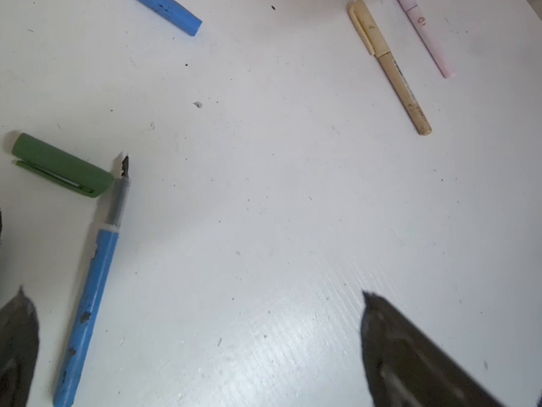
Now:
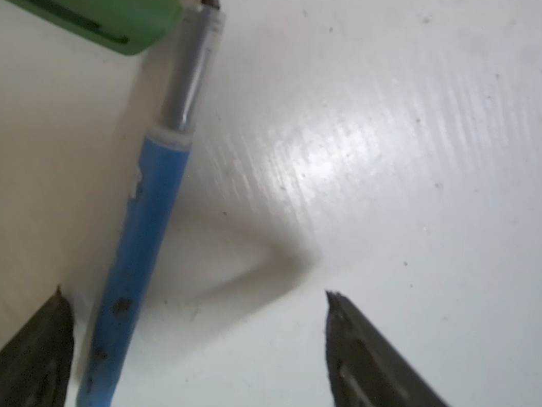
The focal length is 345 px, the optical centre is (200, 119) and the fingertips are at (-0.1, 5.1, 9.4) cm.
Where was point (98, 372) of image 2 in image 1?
[70, 365]
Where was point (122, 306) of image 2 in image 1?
[85, 317]
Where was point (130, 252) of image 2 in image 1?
[91, 283]
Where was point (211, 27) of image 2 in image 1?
[126, 184]
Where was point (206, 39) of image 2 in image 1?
[124, 188]
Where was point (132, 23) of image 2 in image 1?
[96, 184]
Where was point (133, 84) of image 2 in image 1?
[94, 211]
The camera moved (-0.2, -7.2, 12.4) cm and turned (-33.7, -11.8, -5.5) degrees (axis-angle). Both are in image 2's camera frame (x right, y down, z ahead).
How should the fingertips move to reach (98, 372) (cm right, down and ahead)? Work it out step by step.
In image 1: (70, 365)
Lens distortion: small
Corrected for the turn = (70, 365) rotated by (33.7, 11.8, 5.5) degrees = (154, 117)
Shift in y = 117 - 372 = -255 px
Pixels from centre = 117 - 119 = -2 px
Depth = (focal length × move down - pixels from centre × move ahead) / shift = (345 × (-7.2) - (-2) × 12.4) / (-255) = (-2484 - (-24.8)) / (-255) = -2459.2 / (-255) = 9.6 cm
Right of the camera ≈ -2.9 cm
Down from the camera ≈ 6.6 cm
Offset = (right, down, depth) - fingertips = (-2.9, 6.6, 9.6) - (-0.1, 5.1, 9.4) = (-2.8, 1.5, 0.2) cm
Between the fingers? maybe
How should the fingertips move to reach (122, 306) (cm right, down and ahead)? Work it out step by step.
In image 1: (85, 317)
Lens distortion: small
Corrected for the turn = (85, 317) rotated by (33.7, 11.8, 5.5) degrees = (164, 86)
Shift in y = 86 - 306 = -220 px
Pixels from centre = 86 - 119 = -33 px
Depth = (focal length × move down - pixels from centre × move ahead) / shift = (345 × (-7.2) - (-33) × 12.4) / (-220) = (-2484 - (-409.2)) / (-220) = -2074.8 / (-220) = 9.4 cm
Right of the camera ≈ -2.1 cm
Down from the camera ≈ 4.8 cm
Offset = (right, down, depth) - fingertips = (-2.1, 4.8, 9.4) - (-0.1, 5.1, 9.4) = (-2.0, -0.3, 0.0) cm
Between the fingers? maybe
